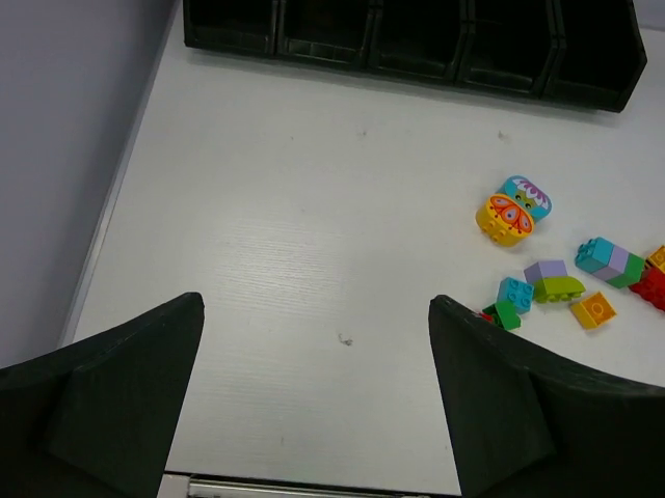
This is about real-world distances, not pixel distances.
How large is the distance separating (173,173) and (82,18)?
182mm

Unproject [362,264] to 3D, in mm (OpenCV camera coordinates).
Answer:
(39, 10, 470)

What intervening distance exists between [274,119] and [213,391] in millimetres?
343

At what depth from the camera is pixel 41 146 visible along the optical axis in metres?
0.39

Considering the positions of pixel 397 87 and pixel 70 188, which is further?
pixel 397 87

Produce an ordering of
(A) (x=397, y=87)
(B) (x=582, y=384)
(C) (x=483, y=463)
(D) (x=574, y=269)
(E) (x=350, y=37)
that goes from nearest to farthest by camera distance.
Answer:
(B) (x=582, y=384) < (C) (x=483, y=463) < (D) (x=574, y=269) < (E) (x=350, y=37) < (A) (x=397, y=87)

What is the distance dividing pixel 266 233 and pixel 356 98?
0.24 m

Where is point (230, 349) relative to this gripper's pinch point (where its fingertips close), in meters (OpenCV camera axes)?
(-0.097, 0.082, 0.277)

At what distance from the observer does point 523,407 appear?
76 mm

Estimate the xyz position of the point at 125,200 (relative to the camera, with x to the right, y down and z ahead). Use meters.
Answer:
(-0.240, -0.065, 0.478)

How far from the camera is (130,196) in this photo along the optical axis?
1.575 feet

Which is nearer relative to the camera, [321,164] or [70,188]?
[70,188]

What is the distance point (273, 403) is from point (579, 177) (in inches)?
18.95

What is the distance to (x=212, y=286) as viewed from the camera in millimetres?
449

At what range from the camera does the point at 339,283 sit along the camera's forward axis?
1.509ft

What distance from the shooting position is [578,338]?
0.46 m

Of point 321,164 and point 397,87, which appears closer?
point 321,164

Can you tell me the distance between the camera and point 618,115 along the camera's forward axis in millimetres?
580

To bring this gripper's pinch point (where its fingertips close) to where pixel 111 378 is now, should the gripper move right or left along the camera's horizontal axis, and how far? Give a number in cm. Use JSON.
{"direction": "left", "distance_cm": 4.2}

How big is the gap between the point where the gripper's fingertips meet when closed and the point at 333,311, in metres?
0.30

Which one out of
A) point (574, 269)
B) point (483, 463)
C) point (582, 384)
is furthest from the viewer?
point (574, 269)

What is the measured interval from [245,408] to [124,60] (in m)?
0.46

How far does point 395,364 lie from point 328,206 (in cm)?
19.9

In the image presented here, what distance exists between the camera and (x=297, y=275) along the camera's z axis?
46.0 centimetres

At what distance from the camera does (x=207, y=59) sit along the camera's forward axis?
0.56m

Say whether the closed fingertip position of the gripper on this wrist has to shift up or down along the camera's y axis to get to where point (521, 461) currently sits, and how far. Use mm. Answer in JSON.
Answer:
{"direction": "down", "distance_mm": 23}

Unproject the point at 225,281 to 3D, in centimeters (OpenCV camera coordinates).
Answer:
(-11.4, 2.9, 45.2)
